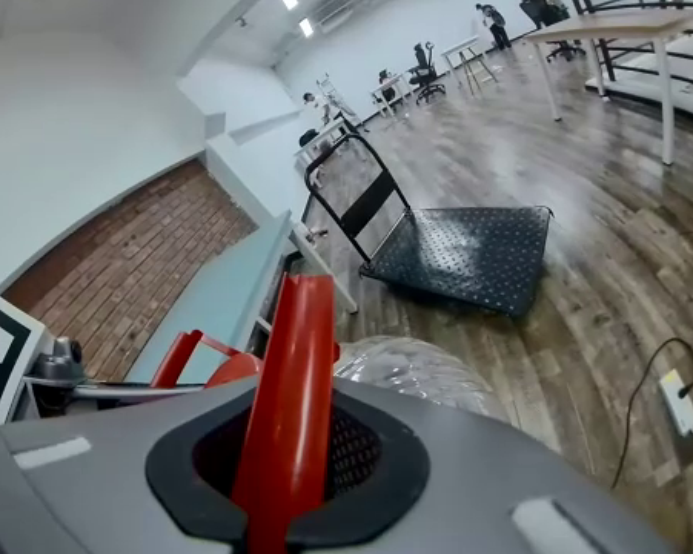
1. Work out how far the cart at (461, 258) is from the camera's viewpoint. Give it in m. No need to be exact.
1.05 metres
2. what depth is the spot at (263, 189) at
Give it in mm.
2026 millimetres
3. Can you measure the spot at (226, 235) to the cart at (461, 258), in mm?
1607 millimetres
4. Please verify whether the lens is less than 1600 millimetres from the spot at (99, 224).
yep
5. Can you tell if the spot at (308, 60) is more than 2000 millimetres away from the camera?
yep
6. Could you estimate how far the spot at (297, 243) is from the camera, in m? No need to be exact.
1.09 metres
